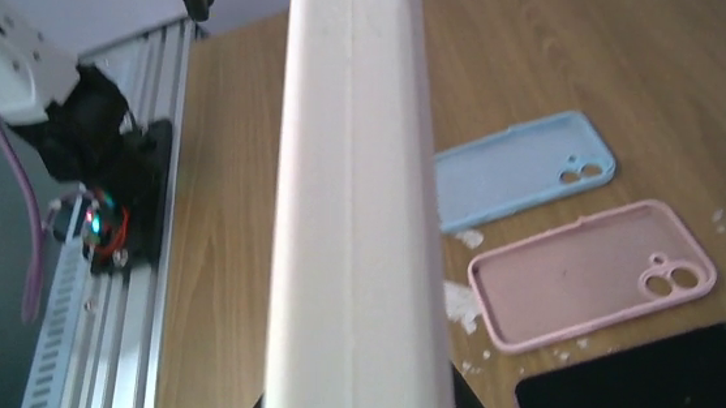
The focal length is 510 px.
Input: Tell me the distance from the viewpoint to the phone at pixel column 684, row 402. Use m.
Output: 0.292 m.
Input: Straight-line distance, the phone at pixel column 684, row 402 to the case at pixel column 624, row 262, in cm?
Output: 9.5 cm.
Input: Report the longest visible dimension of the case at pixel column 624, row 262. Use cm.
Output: 15.2 cm.
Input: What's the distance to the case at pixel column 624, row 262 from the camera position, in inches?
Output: 13.9 in.
